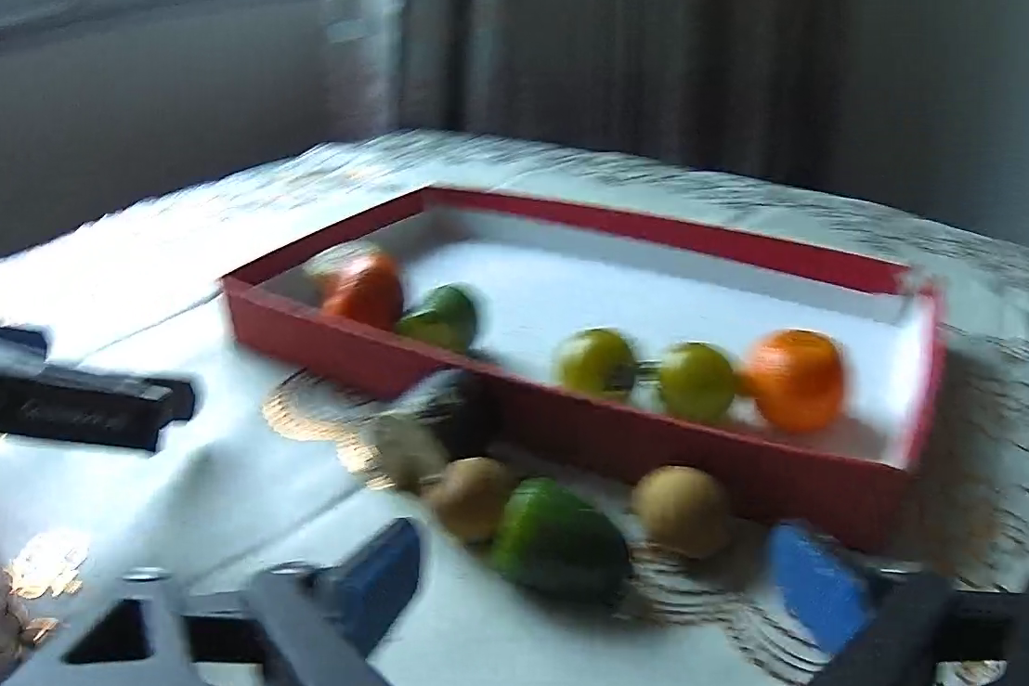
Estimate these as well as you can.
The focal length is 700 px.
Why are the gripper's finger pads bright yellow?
They're actually blue.
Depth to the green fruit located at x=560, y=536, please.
0.187m.
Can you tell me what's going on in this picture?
A robot gripper is reaching toward assorted fruit and vegetable-like items, some inside a shallow red box with a white interior and others in front of it, on a table with a pale patterned cloth.
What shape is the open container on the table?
It is a shallow rectangle with low, straight sides.
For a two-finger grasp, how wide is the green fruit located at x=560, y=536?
0.040m.
